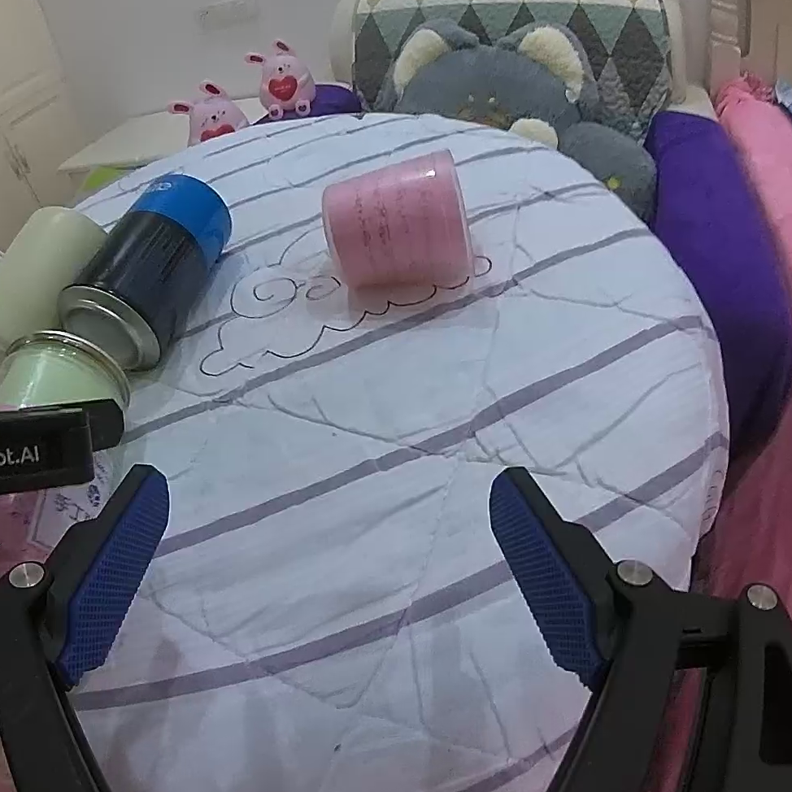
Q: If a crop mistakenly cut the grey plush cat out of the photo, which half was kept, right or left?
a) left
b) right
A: a
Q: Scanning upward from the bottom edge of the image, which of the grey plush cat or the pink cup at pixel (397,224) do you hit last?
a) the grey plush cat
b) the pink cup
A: a
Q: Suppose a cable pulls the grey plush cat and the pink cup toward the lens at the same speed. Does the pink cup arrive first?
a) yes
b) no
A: a
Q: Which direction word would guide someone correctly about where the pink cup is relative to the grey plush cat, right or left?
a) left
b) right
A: a
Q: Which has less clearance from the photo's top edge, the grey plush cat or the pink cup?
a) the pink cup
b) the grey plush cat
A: b
